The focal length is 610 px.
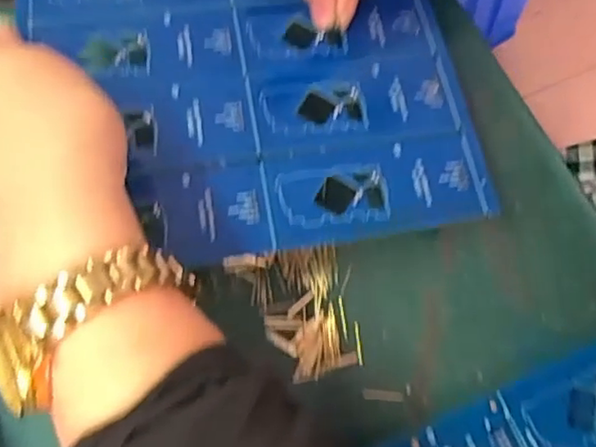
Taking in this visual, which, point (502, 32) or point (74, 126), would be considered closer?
point (74, 126)

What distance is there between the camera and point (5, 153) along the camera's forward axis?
18.7 cm

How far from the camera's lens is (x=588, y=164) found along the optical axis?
415 mm

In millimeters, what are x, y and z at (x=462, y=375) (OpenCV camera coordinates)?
(68, 62, 259)

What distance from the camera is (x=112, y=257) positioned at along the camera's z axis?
0.167m

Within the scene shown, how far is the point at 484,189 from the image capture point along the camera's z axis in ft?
0.841

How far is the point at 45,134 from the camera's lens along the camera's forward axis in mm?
188

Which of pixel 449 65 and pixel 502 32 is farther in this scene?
pixel 502 32

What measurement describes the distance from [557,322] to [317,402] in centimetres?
10.6

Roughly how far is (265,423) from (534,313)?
0.151m

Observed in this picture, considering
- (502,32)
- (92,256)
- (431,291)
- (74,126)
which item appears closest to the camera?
(92,256)

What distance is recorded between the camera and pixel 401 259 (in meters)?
0.274

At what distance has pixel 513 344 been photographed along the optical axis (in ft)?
0.856

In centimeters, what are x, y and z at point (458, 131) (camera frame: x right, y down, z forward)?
(7.1, -4.1, 26.5)

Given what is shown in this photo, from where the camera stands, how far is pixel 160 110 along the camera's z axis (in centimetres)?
25.6

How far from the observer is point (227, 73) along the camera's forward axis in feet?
0.872

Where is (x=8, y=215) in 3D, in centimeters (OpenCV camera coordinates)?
(-8.0, -0.3, 17.6)

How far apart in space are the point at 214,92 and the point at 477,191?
0.120 m

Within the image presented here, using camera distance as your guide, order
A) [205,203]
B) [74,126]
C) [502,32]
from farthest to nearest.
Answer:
[502,32]
[205,203]
[74,126]

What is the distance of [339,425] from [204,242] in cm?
8.9

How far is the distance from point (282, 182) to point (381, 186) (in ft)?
0.134

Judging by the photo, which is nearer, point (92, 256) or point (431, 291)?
point (92, 256)

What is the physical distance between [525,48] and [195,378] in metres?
1.244
